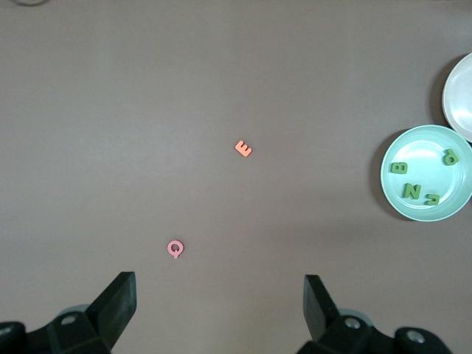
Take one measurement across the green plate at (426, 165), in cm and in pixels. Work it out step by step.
Actual size ≈ 19.6 cm
Opposite edges: (426, 125), (426, 220)
Apparent size = 220 − 125 = 95 px
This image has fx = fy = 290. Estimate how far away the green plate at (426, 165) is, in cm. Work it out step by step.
Depth = focal length × actual size / apparent size = 290 × 19.6 / 95 = 59.8 cm
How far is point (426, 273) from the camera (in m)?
0.61
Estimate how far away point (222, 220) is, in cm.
61.4
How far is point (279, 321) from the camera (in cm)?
62.2
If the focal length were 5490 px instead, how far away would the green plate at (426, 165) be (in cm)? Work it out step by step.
Depth = focal length × actual size / apparent size = 5490 × 19.6 / 95 = 1132.7 cm
